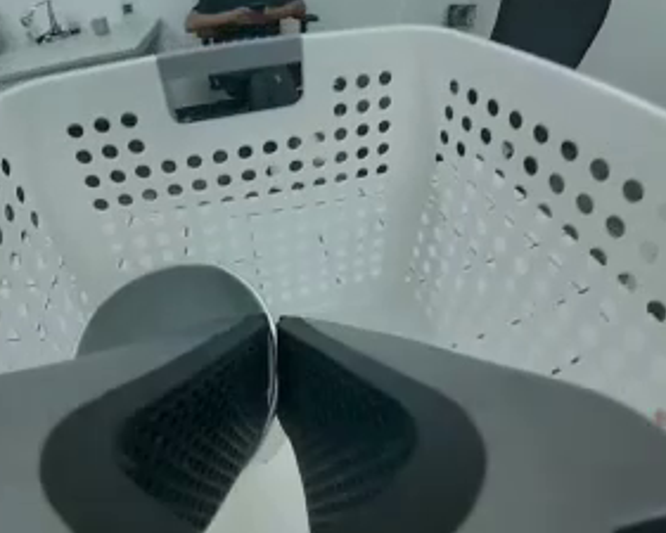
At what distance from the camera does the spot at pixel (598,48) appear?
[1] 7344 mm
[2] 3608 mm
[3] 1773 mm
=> [3]
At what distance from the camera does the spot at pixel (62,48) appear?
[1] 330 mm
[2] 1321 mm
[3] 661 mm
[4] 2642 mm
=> [2]
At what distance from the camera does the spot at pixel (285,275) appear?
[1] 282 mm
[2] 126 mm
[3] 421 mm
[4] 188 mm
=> [1]
